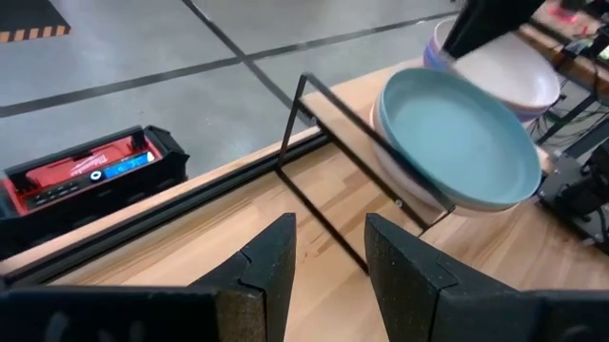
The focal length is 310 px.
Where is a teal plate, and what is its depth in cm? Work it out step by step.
Position in the image: (458, 133)
Edge pixels: (392, 76), (528, 196)
Apparent size = sqrt((528 - 392)^2 + (196 - 76)^2) = 181 px
True size ≈ 18.3 cm
Distance = focal length * true size / apparent size = 310 * 18.3 / 181 = 31.3 cm
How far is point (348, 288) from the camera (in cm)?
38.5
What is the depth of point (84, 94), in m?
1.599
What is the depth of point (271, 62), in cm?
225.3
